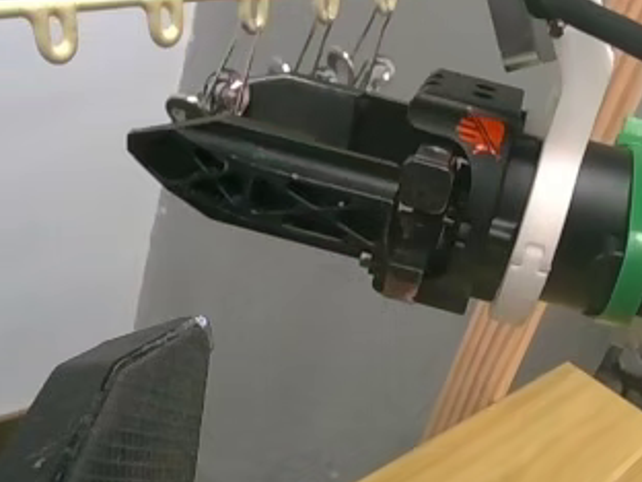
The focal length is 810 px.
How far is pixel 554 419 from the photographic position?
1.781ft

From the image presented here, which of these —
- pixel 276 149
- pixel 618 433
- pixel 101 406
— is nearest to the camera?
pixel 101 406

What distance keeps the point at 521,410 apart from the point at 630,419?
0.087 m

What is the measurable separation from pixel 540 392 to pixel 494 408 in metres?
0.047

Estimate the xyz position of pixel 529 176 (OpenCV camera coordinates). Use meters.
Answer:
(0.055, -0.017, 0.210)

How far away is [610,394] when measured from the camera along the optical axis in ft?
1.899

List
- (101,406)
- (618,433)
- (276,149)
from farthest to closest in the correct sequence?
(618,433) → (276,149) → (101,406)

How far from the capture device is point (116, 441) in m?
0.078

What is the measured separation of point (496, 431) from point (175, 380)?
0.457 m

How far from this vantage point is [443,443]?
50.4 cm

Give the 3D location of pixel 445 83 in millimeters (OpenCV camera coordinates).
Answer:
(36, -45, 232)

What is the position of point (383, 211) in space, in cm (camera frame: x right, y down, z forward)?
(1.6, -0.7, 20.3)

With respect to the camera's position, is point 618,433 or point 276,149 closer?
point 276,149

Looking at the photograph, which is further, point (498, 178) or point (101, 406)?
point (498, 178)

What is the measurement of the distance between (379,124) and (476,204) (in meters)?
0.042

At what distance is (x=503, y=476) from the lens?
0.486 metres

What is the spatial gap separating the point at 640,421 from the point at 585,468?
0.082 meters

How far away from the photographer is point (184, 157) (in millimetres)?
206

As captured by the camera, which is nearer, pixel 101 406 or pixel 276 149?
pixel 101 406

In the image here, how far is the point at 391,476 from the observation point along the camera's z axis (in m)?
0.470

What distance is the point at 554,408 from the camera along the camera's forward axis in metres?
0.552

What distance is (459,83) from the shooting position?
23.3cm
